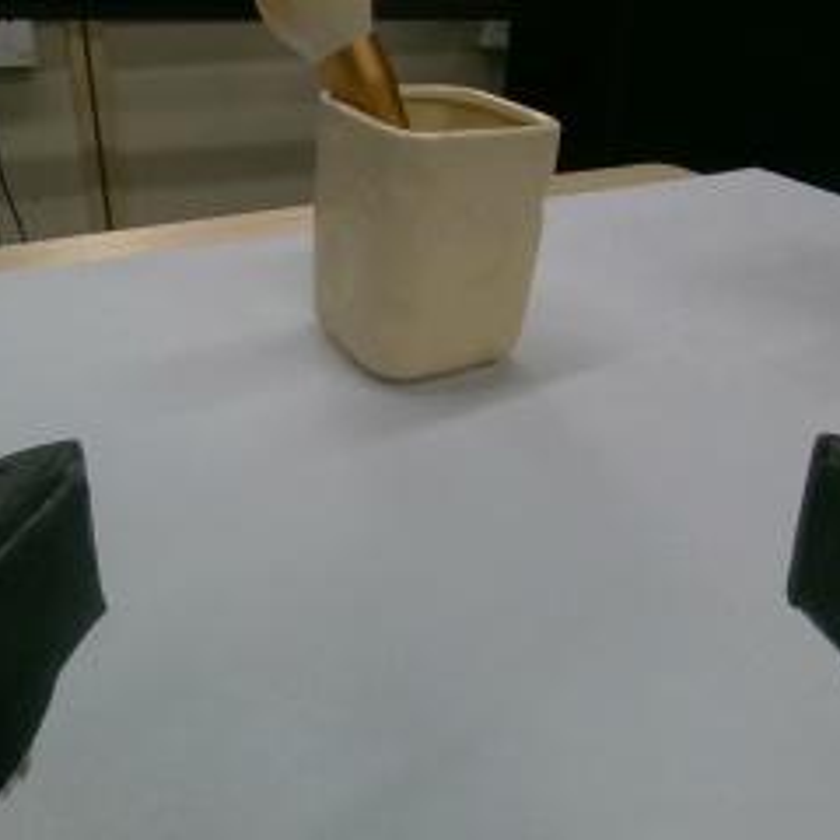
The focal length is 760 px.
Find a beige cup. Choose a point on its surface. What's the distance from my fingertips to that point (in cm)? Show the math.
Where the fingertips would meet: pixel (433, 470), depth: about 11.4 cm
Beige cup: pixel (432, 190), depth: about 28.2 cm
Ahead = object depth - fingertip depth = 28.2 - 11.4 = 16.8 cm
Right of the fingertips: about 1.4 cm
Down from the fingertips: about -9.3 cm
Total distance = sqrt(ahead^2 + right^2 + down^2) = sqrt(16.8^2 + 1.4^2 + (-9.3)^2) = 19.3 cm
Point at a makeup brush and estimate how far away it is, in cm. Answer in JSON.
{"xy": [365, 68], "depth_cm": 30.1}
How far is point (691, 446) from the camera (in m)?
0.312
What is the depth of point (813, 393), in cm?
35.5
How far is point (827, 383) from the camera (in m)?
0.365
